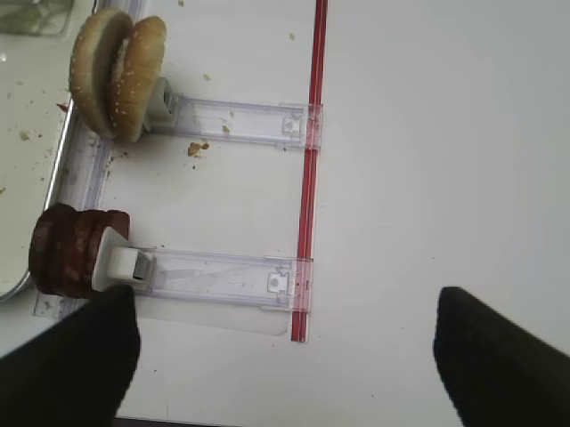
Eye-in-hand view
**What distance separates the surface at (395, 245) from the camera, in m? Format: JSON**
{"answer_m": 0.329}

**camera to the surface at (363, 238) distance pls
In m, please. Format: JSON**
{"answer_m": 0.330}

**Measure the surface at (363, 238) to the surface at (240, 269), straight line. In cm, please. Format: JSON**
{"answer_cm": 9.5}

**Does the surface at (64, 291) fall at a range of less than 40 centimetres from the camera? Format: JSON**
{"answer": true}

